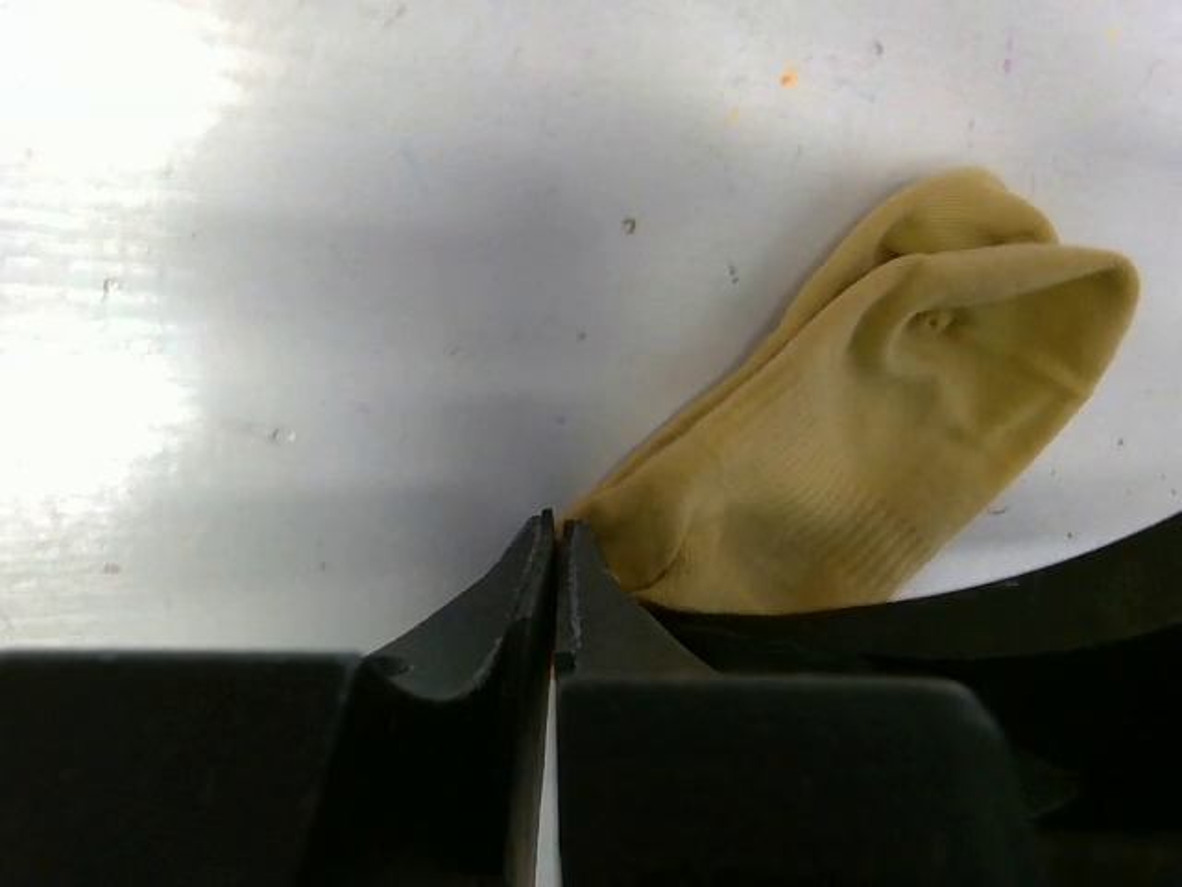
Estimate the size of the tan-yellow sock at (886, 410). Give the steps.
Real size ~ 12.1 cm
Opposite edges: (671, 607), (1067, 246)
Apparent size = sqrt((1067 - 671)**2 + (607 - 246)**2) = 536 px
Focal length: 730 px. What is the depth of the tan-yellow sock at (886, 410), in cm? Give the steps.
Distance from the camera = focal length * real size / apparent size = 730 * 12.1 / 536 = 16.5 cm
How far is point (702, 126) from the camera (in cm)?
13.8
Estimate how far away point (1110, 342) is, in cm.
17.2
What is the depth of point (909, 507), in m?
0.180
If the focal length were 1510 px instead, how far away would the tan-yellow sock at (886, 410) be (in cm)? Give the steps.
Distance from the camera = focal length * real size / apparent size = 1510 * 12.1 / 536 = 34.1 cm
